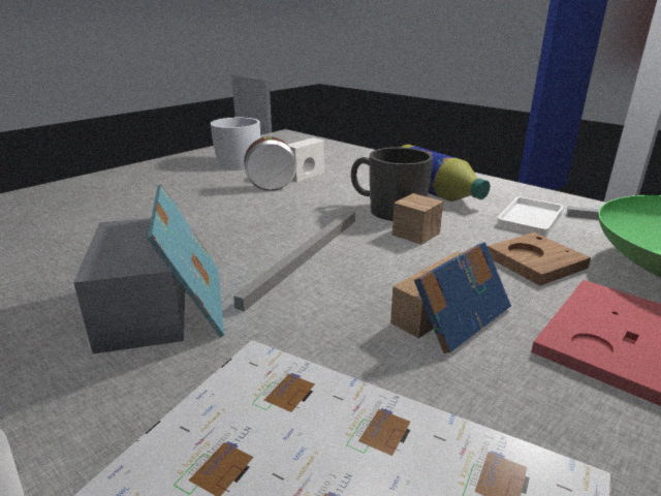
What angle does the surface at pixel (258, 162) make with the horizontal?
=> 90°
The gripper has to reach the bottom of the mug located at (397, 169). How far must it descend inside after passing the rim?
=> 3.2 inches
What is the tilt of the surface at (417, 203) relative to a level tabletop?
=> 1°
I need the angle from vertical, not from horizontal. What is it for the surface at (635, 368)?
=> 90°
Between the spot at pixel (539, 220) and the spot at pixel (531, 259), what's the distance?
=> 6.3 inches
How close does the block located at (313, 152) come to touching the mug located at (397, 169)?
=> 5.3 inches
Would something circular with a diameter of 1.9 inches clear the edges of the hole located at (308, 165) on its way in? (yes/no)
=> no
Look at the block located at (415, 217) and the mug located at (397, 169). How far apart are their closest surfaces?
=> 0.3 inches
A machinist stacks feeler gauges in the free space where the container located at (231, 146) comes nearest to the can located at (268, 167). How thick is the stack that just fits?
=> 3.6 inches
